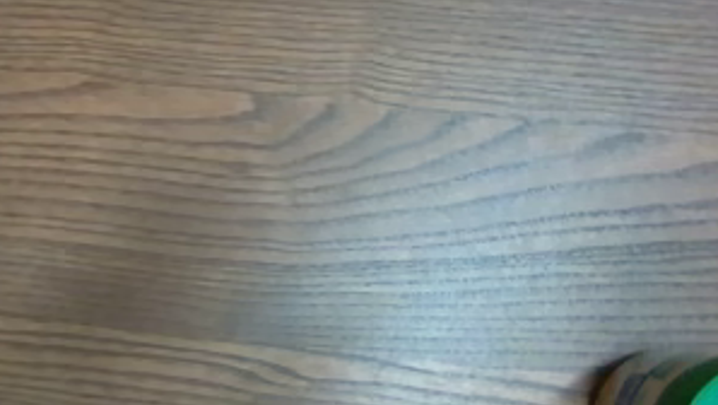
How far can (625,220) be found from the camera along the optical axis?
1.307 feet

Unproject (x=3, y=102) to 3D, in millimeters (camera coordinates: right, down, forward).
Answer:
(-179, -52, 379)

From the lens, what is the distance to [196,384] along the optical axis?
1.206 feet

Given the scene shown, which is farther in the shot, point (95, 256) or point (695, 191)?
point (695, 191)

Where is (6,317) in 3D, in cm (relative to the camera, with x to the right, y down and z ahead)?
(-17.5, 5.6, 36.3)

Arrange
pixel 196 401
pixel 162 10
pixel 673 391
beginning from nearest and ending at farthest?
pixel 673 391 < pixel 196 401 < pixel 162 10

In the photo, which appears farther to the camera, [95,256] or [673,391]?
[95,256]

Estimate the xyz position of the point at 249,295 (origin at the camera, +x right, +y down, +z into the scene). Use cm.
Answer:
(-5.4, 4.5, 37.6)

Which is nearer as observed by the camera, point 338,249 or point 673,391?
point 673,391

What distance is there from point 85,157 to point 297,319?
13.2 centimetres

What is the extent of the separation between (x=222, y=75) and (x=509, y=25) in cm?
14.1

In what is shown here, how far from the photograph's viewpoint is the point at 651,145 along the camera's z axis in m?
0.405

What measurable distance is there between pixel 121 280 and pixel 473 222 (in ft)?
0.567

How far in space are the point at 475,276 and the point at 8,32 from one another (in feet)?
0.860

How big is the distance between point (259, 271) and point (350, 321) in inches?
1.99

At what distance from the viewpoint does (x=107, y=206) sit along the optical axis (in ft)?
1.235

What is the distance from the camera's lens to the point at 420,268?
0.386 meters

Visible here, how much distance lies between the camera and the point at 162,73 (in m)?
0.389

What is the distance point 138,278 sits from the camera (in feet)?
1.222

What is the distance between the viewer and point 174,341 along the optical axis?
37.0cm

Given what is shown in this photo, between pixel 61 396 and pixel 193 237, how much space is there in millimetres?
103

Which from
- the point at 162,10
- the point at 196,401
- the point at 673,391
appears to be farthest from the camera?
the point at 162,10

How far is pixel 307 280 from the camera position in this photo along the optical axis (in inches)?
14.96
